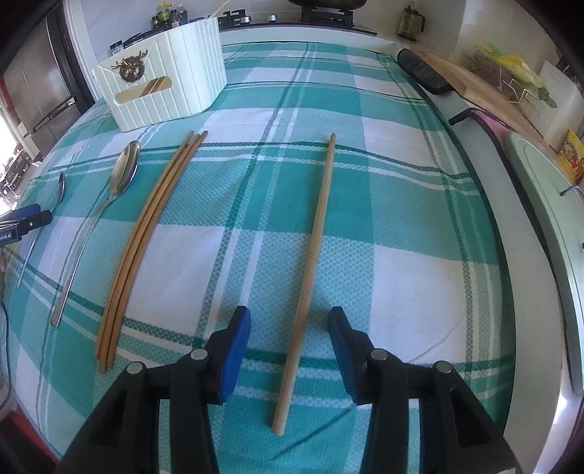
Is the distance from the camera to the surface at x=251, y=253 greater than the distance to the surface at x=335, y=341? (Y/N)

Y

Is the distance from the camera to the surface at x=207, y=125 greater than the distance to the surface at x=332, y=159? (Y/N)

Y

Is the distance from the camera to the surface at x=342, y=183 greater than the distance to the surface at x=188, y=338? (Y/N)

Y

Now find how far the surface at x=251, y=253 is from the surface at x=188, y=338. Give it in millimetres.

67

